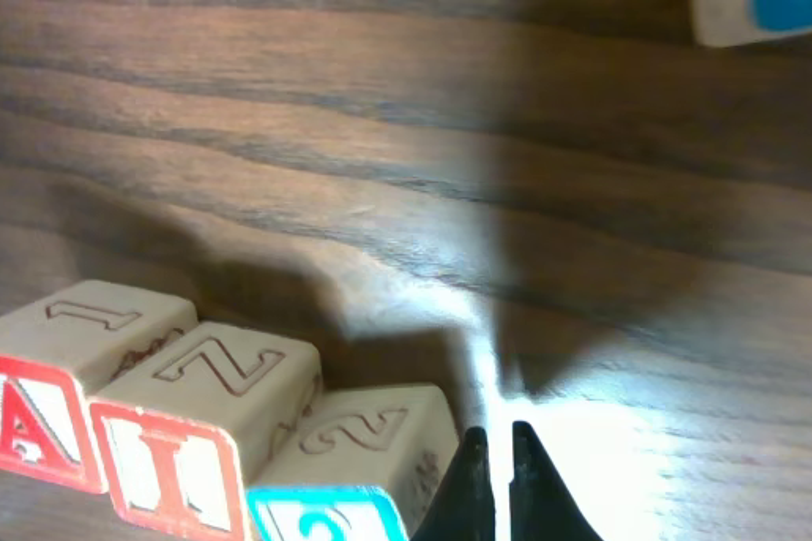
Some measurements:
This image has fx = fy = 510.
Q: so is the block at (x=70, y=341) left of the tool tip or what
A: Yep
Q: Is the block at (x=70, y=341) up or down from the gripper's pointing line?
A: The gripper should go up.
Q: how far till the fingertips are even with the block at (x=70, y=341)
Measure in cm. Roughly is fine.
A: Around 1cm to go.
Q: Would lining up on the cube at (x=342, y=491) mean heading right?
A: Nope
